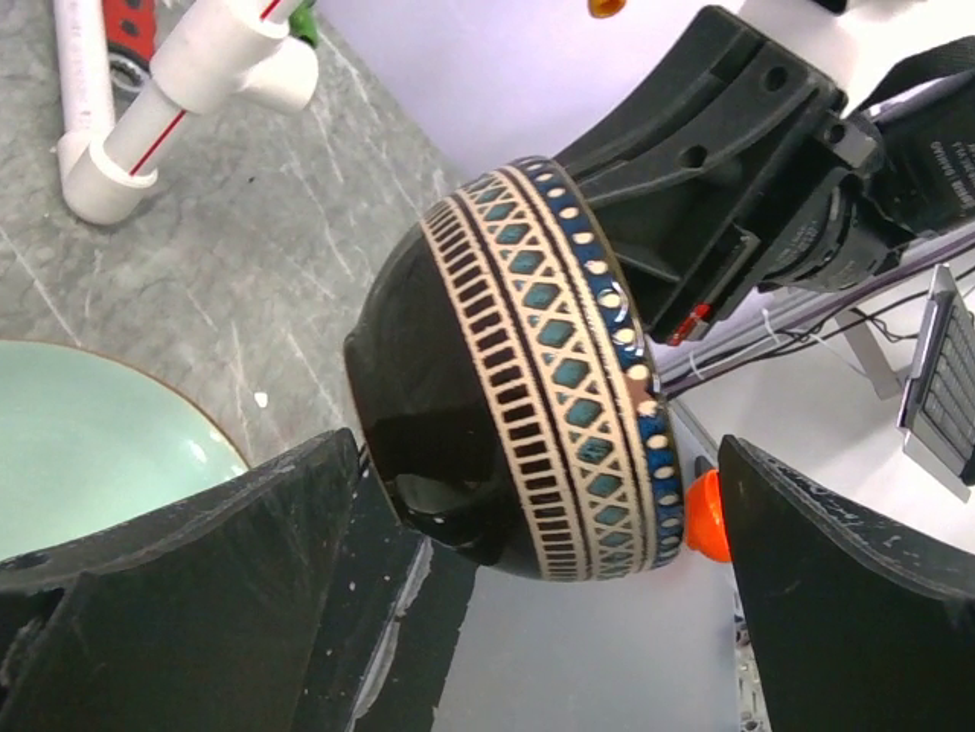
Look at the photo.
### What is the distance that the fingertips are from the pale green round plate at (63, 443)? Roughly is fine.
About 283 millimetres.

